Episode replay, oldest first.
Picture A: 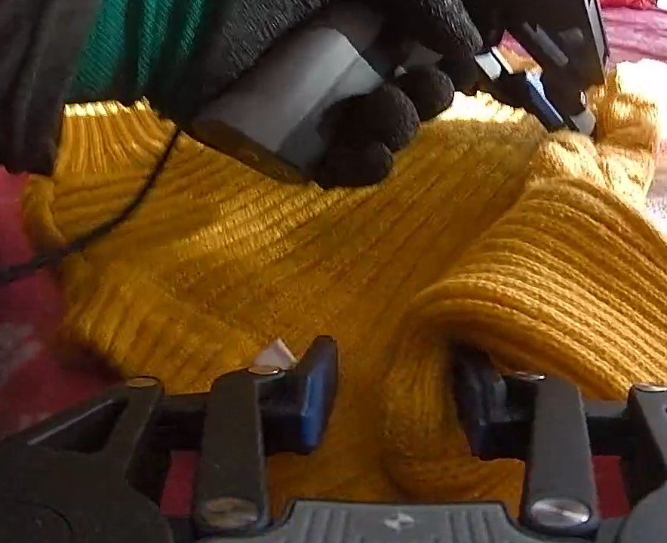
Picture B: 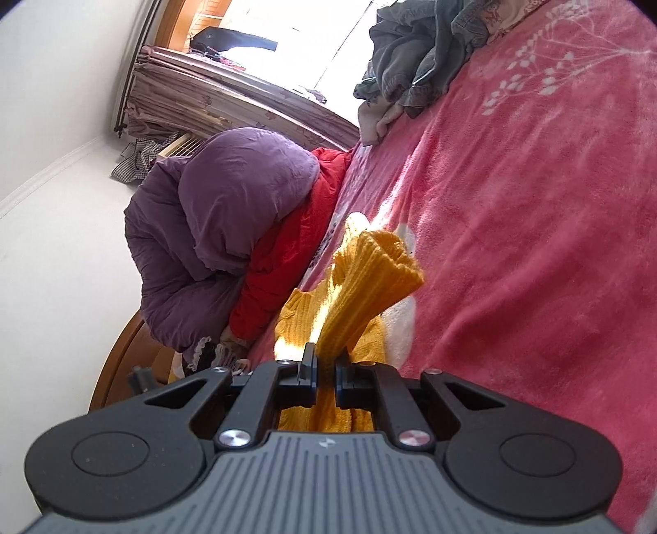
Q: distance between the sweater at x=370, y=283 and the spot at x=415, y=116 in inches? ~20.4 inches
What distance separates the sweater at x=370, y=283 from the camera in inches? ~4.4 inches
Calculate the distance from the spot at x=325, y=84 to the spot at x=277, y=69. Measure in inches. ~23.3 inches
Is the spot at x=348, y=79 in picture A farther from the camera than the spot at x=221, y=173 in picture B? no
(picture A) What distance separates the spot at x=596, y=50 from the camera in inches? ~8.5 inches
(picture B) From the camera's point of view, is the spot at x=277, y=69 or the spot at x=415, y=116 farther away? the spot at x=277, y=69
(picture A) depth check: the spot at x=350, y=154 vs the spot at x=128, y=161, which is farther the spot at x=128, y=161
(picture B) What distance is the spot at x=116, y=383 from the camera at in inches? ~47.0 inches
